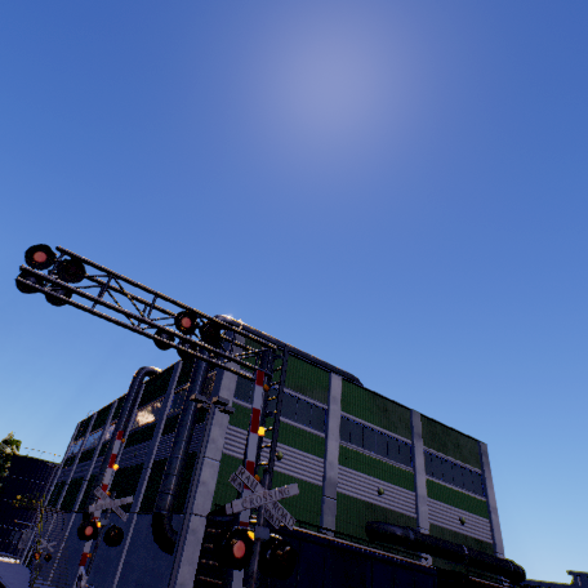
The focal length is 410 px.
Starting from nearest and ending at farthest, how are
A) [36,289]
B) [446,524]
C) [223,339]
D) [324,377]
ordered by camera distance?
1. [36,289]
2. [223,339]
3. [324,377]
4. [446,524]

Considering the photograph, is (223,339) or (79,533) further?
(79,533)

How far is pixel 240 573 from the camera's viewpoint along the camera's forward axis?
962cm

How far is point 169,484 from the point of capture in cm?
2113

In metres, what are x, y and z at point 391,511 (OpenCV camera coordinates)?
(5.93, 13.87, 28.53)

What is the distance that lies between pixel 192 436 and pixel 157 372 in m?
13.8

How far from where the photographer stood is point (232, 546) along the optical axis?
9482 millimetres

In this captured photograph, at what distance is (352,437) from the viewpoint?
2900 centimetres

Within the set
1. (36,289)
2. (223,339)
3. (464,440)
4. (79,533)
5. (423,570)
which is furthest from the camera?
(464,440)

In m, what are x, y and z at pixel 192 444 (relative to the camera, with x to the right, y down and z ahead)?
(-5.89, 8.66, 23.97)

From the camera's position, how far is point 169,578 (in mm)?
18330

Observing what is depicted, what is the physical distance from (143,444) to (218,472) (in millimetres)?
11162

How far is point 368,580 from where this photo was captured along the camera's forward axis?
19406mm

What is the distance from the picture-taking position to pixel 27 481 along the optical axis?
63568 mm

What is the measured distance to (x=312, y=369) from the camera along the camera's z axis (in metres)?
28.9

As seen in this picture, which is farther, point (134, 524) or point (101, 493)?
point (134, 524)

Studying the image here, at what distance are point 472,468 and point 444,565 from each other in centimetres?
812

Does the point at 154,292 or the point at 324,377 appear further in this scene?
the point at 324,377

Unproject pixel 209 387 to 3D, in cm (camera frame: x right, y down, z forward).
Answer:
(-534, 591, 2572)

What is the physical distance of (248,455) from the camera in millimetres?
10733

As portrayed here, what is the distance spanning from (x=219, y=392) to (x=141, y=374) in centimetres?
1516

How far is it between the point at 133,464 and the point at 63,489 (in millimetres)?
20509

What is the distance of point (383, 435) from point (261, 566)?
72.4ft
